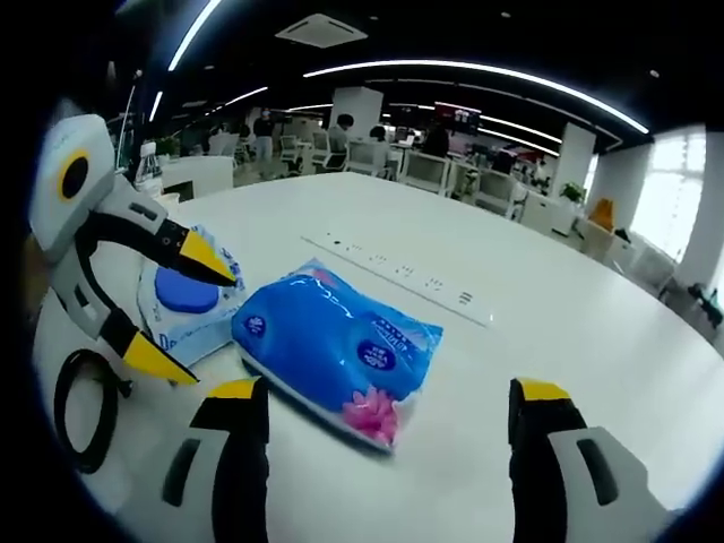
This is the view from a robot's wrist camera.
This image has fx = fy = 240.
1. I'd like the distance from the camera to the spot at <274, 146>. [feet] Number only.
11.9
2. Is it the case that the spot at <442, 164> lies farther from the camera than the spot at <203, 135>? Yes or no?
no
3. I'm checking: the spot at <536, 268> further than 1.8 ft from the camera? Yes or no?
no
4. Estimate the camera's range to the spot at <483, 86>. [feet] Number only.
10.4
